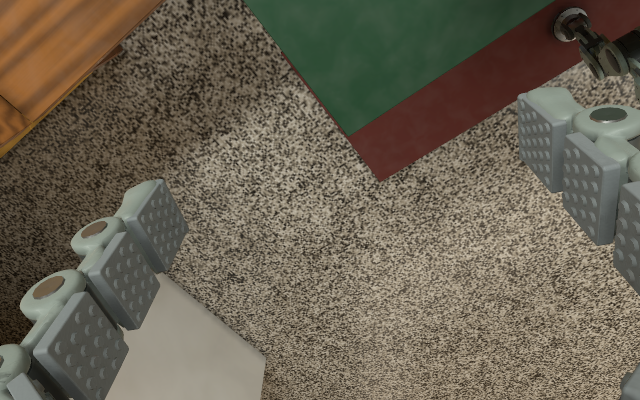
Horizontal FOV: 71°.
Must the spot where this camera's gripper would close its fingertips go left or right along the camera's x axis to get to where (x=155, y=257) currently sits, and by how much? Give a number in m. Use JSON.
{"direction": "left", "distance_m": 0.058}

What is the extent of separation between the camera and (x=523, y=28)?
4.182 ft

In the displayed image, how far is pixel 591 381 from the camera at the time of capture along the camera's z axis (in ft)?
7.034

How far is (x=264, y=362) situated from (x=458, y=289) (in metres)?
0.942

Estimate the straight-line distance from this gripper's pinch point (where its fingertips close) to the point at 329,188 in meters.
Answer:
1.443

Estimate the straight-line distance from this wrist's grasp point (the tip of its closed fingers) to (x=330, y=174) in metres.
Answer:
1.414

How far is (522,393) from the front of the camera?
2.205 m

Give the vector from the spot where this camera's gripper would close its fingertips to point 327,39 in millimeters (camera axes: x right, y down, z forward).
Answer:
(4, -199, 434)

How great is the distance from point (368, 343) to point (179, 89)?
53.34 inches

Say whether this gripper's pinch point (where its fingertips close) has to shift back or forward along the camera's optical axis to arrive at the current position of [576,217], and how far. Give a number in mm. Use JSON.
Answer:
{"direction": "back", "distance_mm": 37}

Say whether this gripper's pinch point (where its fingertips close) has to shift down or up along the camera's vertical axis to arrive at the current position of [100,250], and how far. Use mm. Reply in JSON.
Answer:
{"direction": "down", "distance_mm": 25}

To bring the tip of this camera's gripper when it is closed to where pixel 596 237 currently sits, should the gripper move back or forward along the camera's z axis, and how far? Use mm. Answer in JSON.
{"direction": "back", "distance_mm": 45}

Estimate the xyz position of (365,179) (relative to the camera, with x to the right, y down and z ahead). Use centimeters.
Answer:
(16.0, -7.2, 156.9)

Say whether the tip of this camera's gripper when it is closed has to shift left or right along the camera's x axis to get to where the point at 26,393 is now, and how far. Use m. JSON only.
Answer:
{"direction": "left", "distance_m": 0.061}

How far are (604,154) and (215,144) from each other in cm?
148.0

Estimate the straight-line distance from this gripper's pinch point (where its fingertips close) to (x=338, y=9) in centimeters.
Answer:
47.4

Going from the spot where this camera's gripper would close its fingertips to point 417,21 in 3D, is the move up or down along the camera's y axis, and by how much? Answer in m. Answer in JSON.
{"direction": "up", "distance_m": 0.217}

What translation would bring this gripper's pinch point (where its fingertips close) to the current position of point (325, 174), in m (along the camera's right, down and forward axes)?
(0.013, -0.078, 1.412)

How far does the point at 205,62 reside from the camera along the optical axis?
135.9 cm

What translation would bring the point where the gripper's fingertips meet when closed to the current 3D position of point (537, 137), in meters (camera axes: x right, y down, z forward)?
(0.056, -0.007, -0.023)
